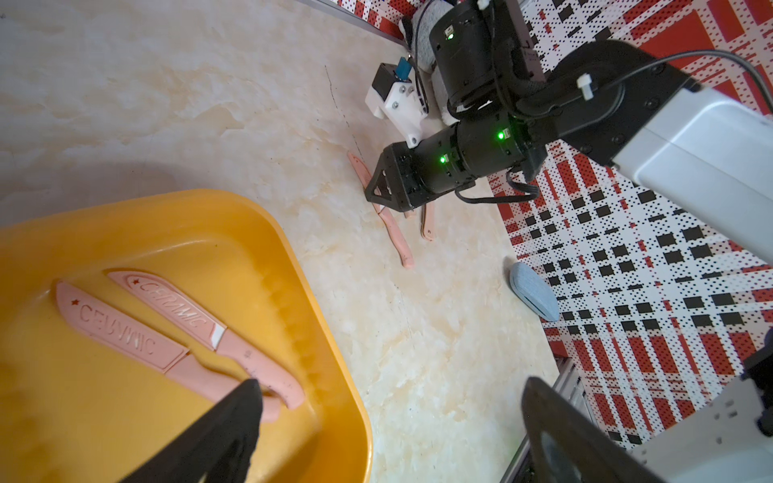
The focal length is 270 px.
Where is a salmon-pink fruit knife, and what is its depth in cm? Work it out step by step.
Position in the image: (149, 287)
Endpoints: (127, 271), (304, 400)
Size in pixels = sqrt((304 - 127)**2 + (400 - 271)**2) = 219 px
Actual size ~ 16.9 cm
Distance from the camera = focal length * actual size / size in pixels = 270 * 16.9 / 219 = 20.8 cm
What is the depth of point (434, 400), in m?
0.343
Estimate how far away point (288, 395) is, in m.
0.238
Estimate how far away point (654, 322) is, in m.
0.508
